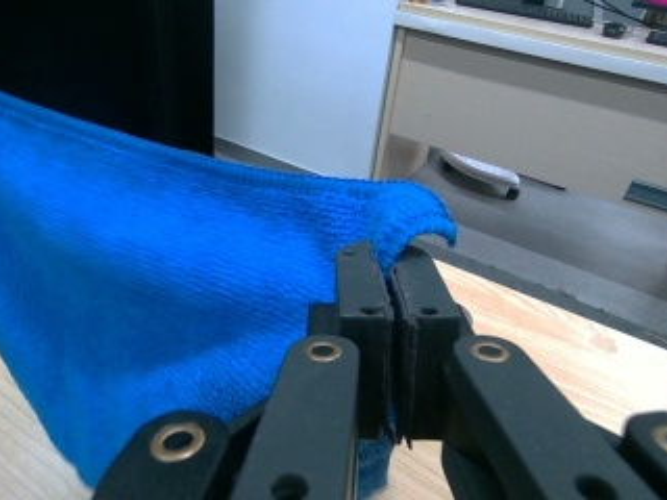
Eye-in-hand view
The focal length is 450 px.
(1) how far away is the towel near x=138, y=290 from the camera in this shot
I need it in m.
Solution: 0.16m
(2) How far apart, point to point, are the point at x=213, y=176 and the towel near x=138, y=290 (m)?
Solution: 0.05m
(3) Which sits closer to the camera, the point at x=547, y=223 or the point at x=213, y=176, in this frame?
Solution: the point at x=213, y=176
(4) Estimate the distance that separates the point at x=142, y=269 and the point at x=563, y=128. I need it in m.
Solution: 1.41m
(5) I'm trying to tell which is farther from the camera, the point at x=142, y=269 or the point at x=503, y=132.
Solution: the point at x=503, y=132
